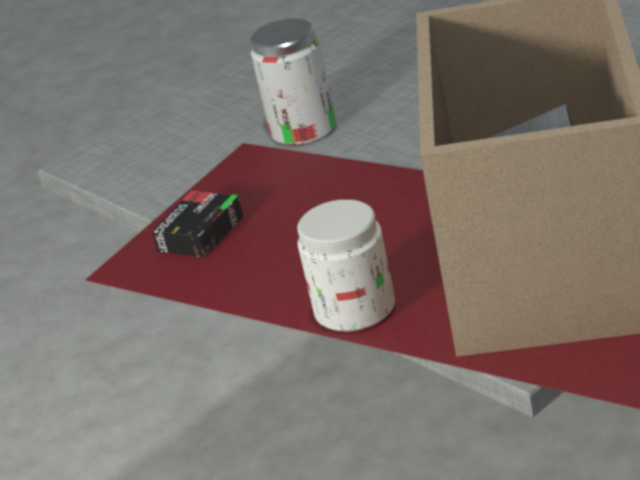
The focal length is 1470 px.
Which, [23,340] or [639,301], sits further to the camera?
[23,340]

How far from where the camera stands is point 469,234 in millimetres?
1309

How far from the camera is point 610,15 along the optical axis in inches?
56.18

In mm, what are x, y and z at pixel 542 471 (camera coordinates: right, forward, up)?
(357, 2357, -371)

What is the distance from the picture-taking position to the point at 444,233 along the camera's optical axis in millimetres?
1310

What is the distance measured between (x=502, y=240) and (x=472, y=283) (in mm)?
53

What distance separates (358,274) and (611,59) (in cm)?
33.7

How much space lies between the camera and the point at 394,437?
2.50 meters

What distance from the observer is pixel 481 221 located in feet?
4.27

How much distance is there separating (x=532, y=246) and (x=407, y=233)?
0.932 feet

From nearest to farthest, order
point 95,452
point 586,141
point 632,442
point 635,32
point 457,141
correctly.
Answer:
point 586,141
point 457,141
point 635,32
point 632,442
point 95,452

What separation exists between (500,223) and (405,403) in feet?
4.27

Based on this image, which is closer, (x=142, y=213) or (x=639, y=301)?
(x=639, y=301)

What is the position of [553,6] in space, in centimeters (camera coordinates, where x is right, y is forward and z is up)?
(23.8, 149.6, 23.8)

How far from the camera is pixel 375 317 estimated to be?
1440 mm

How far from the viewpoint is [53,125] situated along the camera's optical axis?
12.434ft

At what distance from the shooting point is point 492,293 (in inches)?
52.86

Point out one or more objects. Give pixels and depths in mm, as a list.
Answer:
- box [197,224]: 1624 mm
